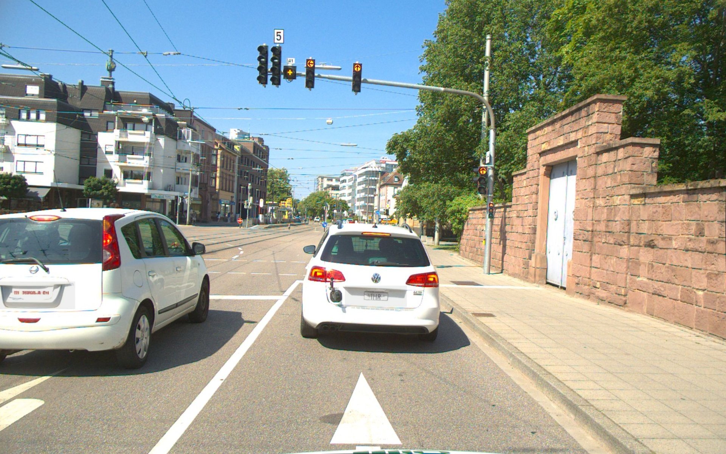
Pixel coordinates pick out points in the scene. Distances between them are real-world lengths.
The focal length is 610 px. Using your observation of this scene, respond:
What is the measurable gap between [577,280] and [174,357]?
892cm

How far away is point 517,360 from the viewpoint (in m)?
6.82

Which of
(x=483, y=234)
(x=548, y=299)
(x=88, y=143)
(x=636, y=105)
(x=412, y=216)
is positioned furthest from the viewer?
(x=88, y=143)

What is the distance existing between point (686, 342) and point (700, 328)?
1209 mm

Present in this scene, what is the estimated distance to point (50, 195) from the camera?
67.7m

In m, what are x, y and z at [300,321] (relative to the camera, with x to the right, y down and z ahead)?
(-1.01, 1.37, 8.94)

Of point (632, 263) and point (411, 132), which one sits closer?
point (632, 263)

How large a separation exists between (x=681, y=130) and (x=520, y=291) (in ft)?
28.7

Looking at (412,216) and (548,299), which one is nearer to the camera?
(548,299)

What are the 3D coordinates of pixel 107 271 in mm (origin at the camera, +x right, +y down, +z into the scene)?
(-2504, 434, 5845)

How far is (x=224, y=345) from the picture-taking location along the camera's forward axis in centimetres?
726

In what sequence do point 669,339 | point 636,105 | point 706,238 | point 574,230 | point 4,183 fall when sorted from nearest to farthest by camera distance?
point 669,339 < point 706,238 < point 574,230 < point 636,105 < point 4,183

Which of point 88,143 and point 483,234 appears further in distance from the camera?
point 88,143

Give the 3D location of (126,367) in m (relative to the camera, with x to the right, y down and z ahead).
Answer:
(-2.35, 1.33, 5.92)

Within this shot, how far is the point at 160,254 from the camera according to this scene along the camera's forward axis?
7.28m

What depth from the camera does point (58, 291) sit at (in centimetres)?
570

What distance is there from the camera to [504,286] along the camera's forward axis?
1454cm

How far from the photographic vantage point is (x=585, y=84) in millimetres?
18195

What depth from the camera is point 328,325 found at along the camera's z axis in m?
7.20

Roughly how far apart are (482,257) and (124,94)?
6683 cm

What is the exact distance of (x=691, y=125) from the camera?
1815cm

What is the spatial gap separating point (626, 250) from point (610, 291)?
0.86 m

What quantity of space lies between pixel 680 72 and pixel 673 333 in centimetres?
1068
